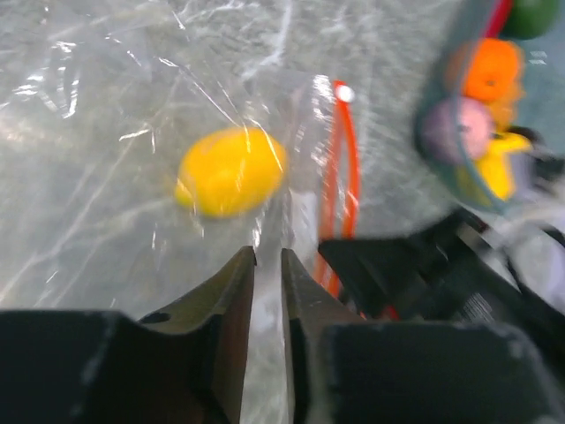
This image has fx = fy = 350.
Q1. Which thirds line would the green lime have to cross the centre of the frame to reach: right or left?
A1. Left

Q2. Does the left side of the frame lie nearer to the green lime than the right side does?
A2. No

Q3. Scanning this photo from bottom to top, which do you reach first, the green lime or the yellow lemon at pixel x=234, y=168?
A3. The yellow lemon

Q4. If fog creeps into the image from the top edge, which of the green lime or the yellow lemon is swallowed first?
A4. The green lime

